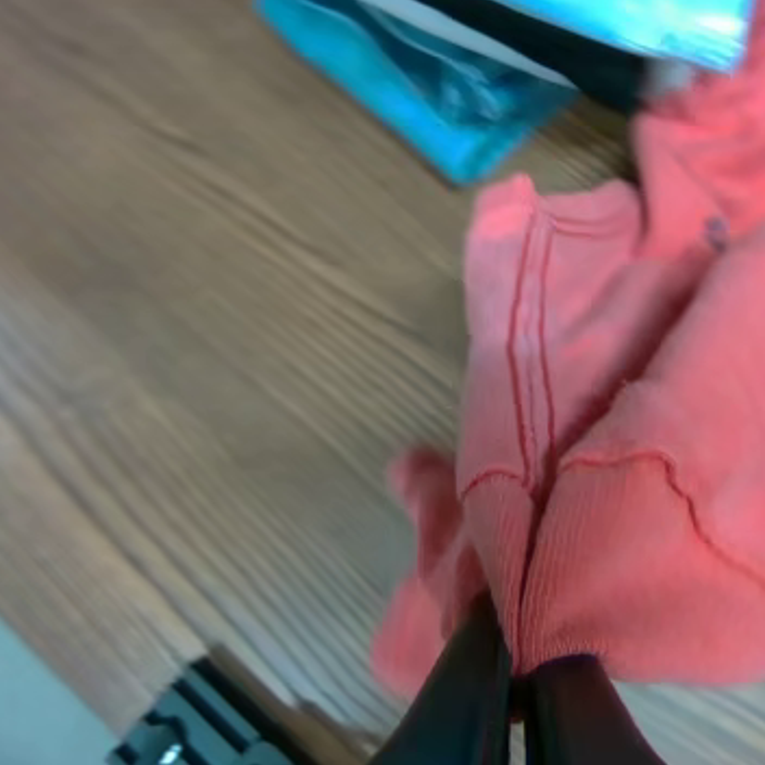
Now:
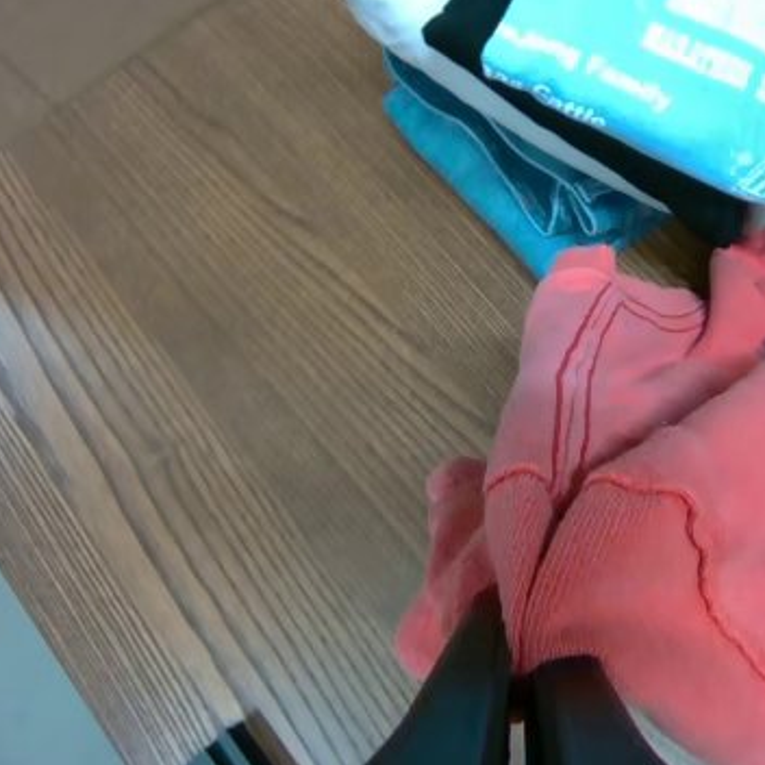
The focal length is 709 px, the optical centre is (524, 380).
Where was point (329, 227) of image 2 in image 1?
[220, 147]
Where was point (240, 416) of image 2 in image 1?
[155, 356]
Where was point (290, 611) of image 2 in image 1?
[238, 543]
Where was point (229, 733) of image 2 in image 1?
[194, 668]
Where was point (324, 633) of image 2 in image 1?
[276, 559]
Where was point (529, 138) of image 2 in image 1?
[414, 21]
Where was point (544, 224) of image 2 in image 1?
[442, 114]
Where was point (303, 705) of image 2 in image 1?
[265, 631]
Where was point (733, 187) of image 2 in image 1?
[629, 43]
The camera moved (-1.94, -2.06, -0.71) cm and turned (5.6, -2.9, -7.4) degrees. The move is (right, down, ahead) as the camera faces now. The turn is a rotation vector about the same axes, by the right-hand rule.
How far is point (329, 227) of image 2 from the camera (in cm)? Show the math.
In image 1: (220, 147)
Lens distortion: small
Without the rotation = (220, 147) rotated by (-5.6, 2.9, 7.4) degrees = (296, 192)
Parallax in y = 192 - 227 = -35 px
Pixels from centre = 192 - 380 = -188 px
Depth = (focal length * move down - pixels from centre * move ahead) / parallax = (709 * (-2.06) - (-188) * (-0.71)) / (-35) = (-1460.54 - 133.48) / (-35) = -1594.02 / (-35) = 45.5 cm
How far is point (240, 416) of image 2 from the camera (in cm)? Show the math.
In image 1: (155, 356)
Lens distortion: small
Without the rotation = (155, 356) rotated by (-5.6, 2.9, 7.4) degrees = (202, 381)
Parallax in x = 202 - 240 = -38 px
Pixels from centre = 202 - 524 = -322 px
Depth = (focal length * move right - pixels from centre * move ahead) / parallax = (709 * (-1.94) - (-322) * (-0.71)) / (-38) = (-1375.46 - 228.62) / (-38) = -1604.08 / (-38) = 42.2 cm
